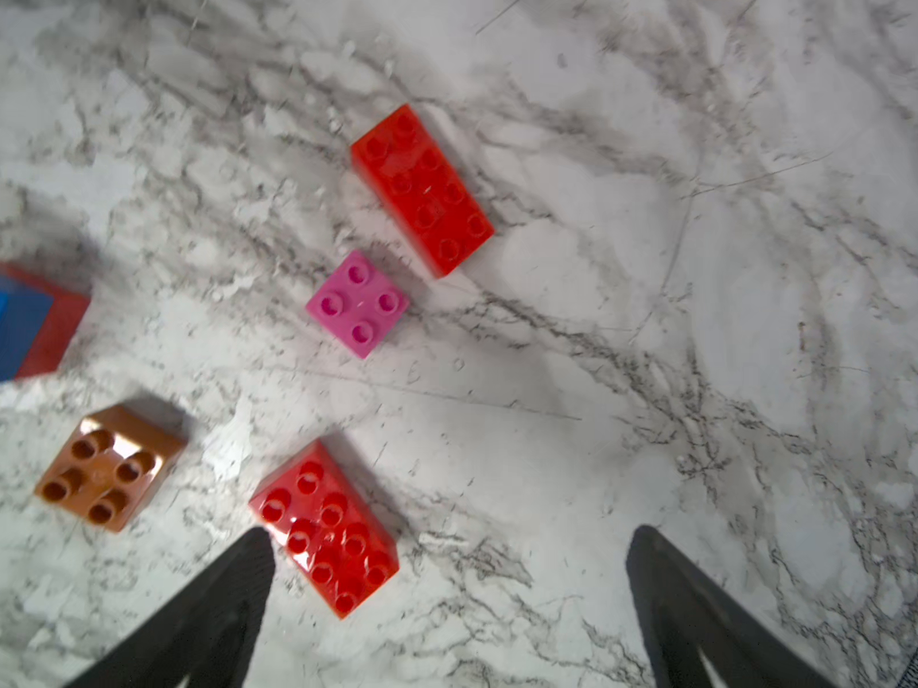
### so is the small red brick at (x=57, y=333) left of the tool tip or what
Yes.

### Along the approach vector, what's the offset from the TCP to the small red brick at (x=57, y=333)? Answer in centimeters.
6.8cm.

